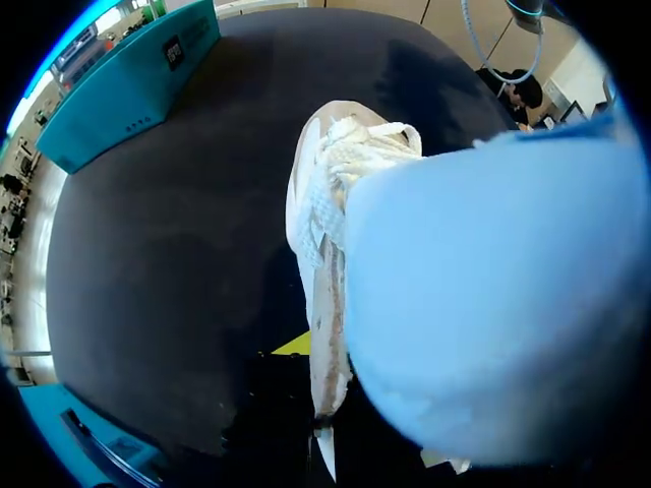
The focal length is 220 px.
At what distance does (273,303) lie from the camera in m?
0.155

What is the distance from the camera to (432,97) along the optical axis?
0.232 metres

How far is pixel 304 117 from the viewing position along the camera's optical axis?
0.657 feet

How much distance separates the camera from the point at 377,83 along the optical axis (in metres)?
0.227

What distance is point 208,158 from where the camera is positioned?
0.182m

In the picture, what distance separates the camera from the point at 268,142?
0.189 m

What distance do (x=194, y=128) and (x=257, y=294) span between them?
0.208 meters

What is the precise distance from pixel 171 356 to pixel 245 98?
0.960 feet

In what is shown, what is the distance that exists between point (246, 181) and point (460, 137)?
0.266m

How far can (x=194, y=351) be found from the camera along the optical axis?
0.140 meters

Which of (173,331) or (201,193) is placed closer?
(173,331)

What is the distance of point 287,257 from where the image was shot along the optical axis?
0.164m

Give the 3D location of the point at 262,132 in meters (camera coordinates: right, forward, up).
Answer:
(-0.062, 0.192, 0.120)

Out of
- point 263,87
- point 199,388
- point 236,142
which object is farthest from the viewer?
point 263,87

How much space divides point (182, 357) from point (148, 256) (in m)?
0.099

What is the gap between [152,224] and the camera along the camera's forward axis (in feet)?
0.533

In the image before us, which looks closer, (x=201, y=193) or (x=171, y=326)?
(x=171, y=326)

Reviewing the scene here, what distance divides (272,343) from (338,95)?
0.273 metres

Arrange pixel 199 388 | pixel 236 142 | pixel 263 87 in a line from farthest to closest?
pixel 263 87 > pixel 236 142 > pixel 199 388

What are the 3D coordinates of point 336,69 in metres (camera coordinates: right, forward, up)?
(0.018, 0.231, 0.260)

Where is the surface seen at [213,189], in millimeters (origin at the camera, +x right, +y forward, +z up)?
(-101, 174, 55)

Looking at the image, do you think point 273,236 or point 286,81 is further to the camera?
point 286,81

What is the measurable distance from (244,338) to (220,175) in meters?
0.146
